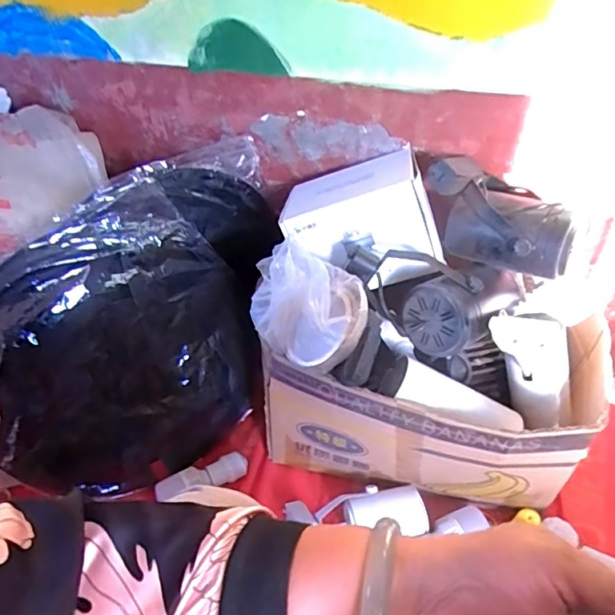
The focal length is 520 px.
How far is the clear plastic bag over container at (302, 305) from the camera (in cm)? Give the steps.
Edges: (257, 265), (362, 333)
Actual span ~ 15.6 cm
Apparent span = sqrt((362 - 257)**2 + (333 - 265)**2) = 125 px
Distance from the camera = focal length * actual span / apparent span = 520 * 15.6 / 125 = 64.9 cm
